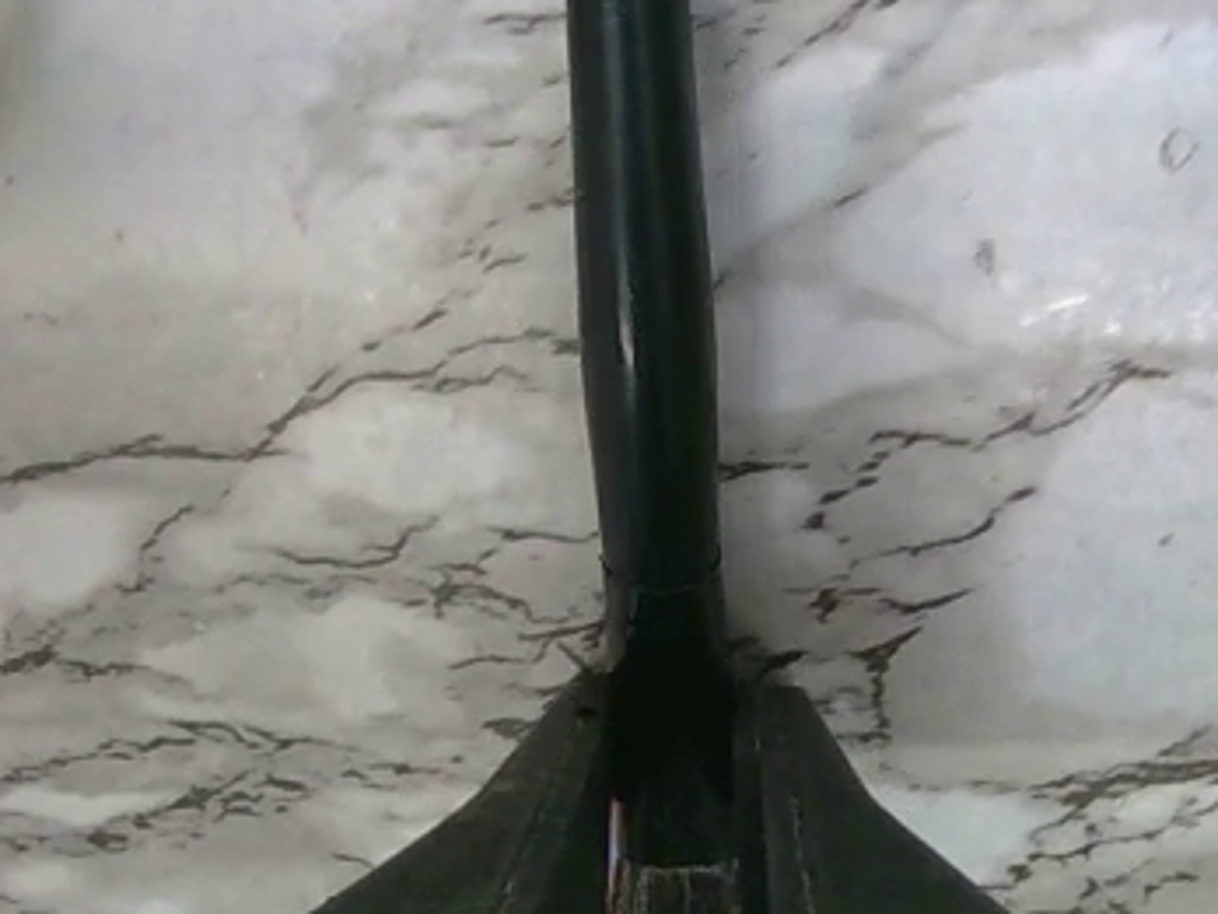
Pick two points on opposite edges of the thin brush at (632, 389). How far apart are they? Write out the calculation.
Real size ~ 1.2 cm
Endpoints: (584, 392), (713, 386)
Size in the image = sqrt((713 - 584)**2 + (392 - 386)**2) = 129 px
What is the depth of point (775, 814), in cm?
11.0
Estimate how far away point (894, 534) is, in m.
0.14
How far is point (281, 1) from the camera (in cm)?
11.6
